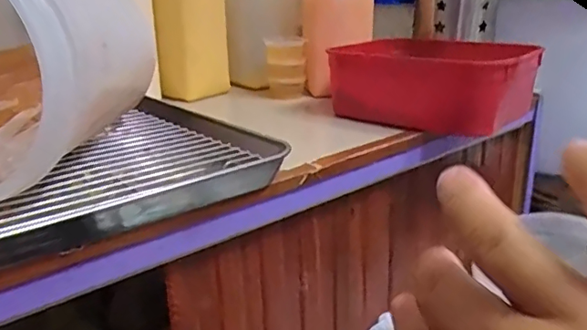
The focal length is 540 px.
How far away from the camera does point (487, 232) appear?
0.477ft

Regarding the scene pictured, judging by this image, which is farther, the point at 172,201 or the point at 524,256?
the point at 172,201

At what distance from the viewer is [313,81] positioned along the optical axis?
66.7 cm

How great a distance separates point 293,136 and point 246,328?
23.4 centimetres

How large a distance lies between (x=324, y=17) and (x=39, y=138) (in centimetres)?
41.0

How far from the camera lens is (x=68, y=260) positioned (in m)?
0.307

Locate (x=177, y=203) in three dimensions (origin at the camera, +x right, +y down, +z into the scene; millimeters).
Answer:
(-73, 24, 341)

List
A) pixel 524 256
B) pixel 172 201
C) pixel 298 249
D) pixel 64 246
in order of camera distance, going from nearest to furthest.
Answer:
pixel 524 256
pixel 64 246
pixel 172 201
pixel 298 249

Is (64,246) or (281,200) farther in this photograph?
(281,200)

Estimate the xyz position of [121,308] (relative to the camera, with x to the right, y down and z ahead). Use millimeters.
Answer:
(-226, 189, 710)

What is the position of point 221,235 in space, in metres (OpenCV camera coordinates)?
(-0.052, 0.051, 0.390)

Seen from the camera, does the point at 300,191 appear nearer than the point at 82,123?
No

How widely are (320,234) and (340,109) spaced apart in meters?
0.166

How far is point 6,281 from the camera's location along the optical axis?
287 millimetres

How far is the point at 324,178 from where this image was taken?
0.435 m

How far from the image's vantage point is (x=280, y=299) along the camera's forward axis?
46.3 cm

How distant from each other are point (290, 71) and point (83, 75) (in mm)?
365

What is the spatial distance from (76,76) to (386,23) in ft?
1.589

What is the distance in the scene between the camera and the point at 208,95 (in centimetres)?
68.5

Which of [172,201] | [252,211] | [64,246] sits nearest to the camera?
[64,246]

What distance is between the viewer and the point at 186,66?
25.45 inches

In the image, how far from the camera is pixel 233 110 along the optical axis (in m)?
0.651

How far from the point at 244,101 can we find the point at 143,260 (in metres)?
0.357
